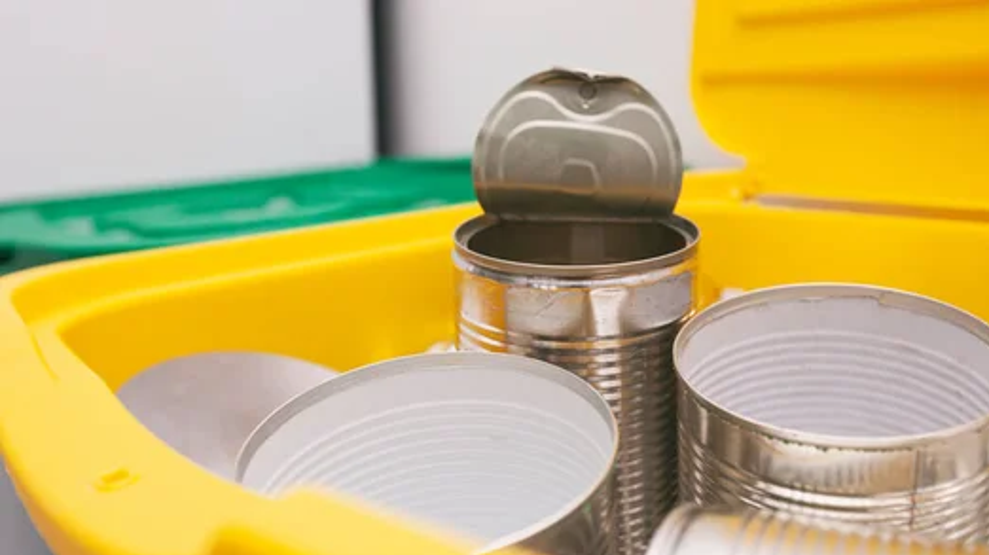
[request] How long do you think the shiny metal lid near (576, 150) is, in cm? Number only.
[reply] 6.4
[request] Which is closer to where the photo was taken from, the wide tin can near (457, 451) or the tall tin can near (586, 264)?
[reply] wide tin can
